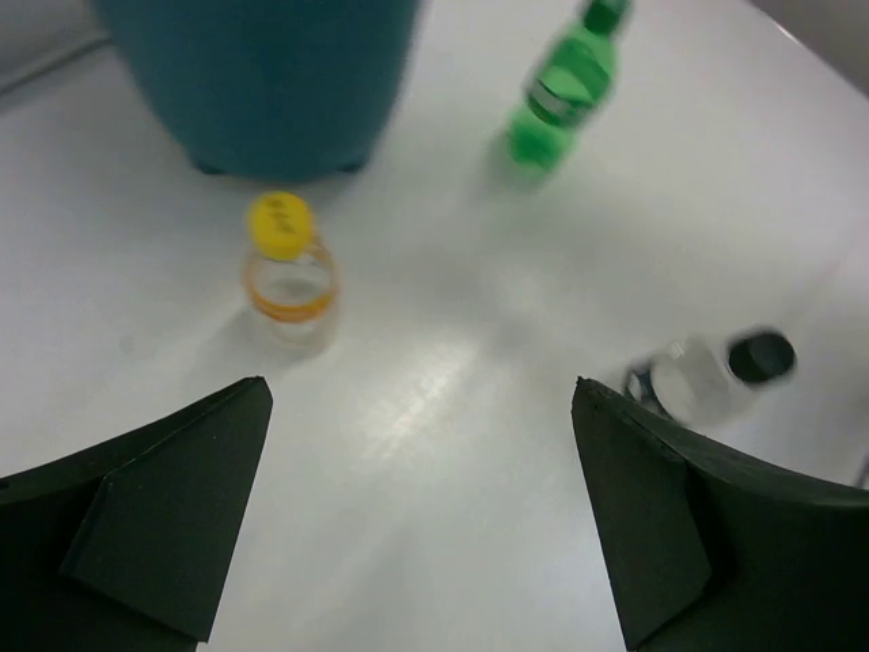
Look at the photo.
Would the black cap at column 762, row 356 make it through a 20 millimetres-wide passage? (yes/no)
No

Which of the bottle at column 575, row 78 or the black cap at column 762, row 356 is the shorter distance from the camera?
black cap

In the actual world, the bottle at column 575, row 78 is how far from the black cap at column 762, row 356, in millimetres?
238

